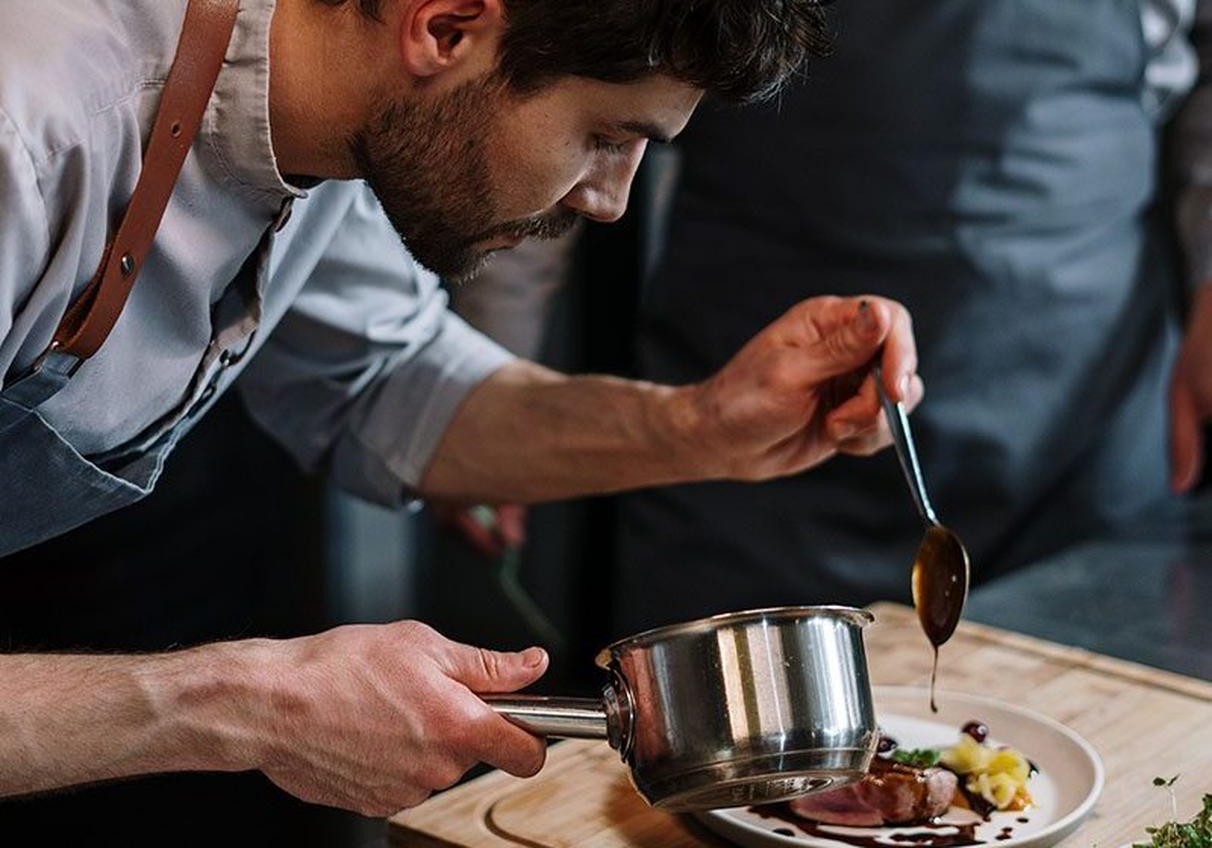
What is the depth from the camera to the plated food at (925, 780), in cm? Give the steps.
Opposite edges: (789, 802), (1031, 775)
Physical size parallel to the image plane ≈ 18.9 cm
Size in the image = √((1031 − 789)² + (802 − 775)²) = 244 px
Focal length ≈ 1730 px
Distance = focal length × physical size ÷ size in the image = 1730 × 18.9 ÷ 244 = 134.0 cm
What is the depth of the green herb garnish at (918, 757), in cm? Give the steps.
Opposite edges: (891, 757), (939, 758)
Physical size parallel to the image plane ≈ 3.9 cm
Size in the image = √((939 − 891)² + (758 − 757)²) = 48 px
Distance = focal length × physical size ÷ size in the image = 1730 × 3.9 ÷ 48 = 140.6 cm
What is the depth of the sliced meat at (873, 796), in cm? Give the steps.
Opposite edges: (789, 803), (957, 790)
Physical size parallel to the image plane ≈ 12.9 cm
Size in the image = √((957 − 789)² + (803 − 790)²) = 169 px
Distance = focal length × physical size ÷ size in the image = 1730 × 12.9 ÷ 169 = 132.1 cm
